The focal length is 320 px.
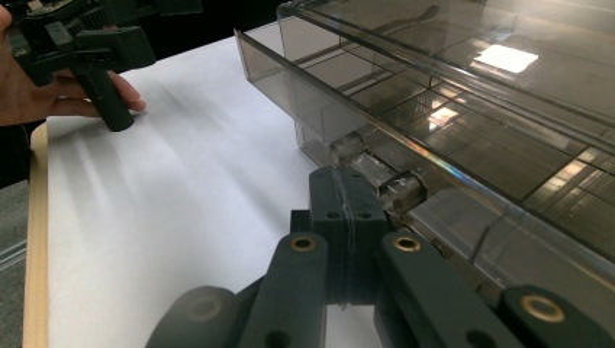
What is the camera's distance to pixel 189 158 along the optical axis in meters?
0.26

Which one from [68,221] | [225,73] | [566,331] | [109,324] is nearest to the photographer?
[566,331]

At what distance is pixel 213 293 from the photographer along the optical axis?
0.06 m

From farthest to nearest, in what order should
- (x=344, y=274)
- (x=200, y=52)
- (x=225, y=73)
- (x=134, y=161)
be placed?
(x=200, y=52) → (x=225, y=73) → (x=134, y=161) → (x=344, y=274)

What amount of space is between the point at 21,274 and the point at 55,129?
1.08m

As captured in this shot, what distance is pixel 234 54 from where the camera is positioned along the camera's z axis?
39.2 centimetres

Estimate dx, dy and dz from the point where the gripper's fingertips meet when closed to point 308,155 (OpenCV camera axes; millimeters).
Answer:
(-8, -20, 125)

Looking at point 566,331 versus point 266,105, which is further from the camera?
point 266,105

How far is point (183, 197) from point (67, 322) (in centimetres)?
9.4

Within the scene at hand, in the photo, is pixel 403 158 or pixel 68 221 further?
pixel 68 221

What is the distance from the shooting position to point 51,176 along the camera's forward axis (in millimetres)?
263

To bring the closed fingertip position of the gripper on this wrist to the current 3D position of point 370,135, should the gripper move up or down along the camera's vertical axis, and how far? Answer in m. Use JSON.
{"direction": "up", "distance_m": 0.018}

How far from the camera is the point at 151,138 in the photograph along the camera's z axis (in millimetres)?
282

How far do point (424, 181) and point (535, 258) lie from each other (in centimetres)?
2.9

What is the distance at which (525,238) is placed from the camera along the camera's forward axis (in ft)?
0.20

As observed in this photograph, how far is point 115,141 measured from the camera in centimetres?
28.7

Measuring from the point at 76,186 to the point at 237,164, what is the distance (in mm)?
131

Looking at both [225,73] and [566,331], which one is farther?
[225,73]

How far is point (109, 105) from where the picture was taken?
11.14 inches

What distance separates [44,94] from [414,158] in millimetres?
332

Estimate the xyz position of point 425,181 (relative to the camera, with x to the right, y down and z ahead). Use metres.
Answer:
(0.031, 0.002, 0.083)

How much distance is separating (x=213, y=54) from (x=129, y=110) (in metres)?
0.13

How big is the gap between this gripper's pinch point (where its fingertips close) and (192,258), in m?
0.12

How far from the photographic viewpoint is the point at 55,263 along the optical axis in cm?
19.8

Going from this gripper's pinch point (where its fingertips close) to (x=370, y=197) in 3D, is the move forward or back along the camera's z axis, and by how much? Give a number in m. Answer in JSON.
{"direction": "back", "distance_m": 0.032}

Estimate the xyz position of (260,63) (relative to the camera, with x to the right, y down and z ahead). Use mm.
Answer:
(-24, -58, 164)

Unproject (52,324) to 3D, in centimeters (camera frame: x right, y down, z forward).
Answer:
(-13.7, 8.1, 16.9)
